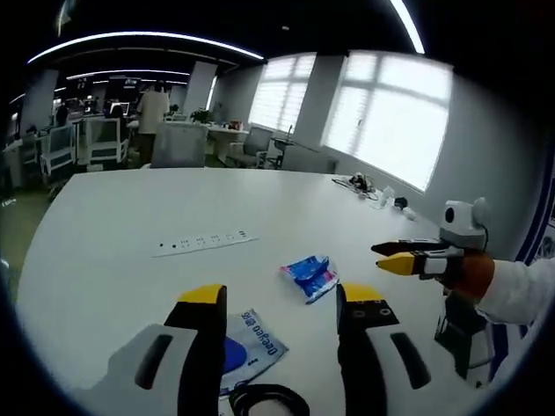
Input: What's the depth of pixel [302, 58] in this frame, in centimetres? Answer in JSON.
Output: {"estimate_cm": 282.9}
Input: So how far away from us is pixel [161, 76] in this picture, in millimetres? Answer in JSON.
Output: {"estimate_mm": 3767}
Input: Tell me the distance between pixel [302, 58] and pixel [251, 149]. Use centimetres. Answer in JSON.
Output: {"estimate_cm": 225.3}
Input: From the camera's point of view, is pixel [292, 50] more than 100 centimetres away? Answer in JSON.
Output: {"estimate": true}
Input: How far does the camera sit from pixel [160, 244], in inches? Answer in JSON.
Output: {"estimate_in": 14.9}
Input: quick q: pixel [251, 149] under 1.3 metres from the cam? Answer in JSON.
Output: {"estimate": false}
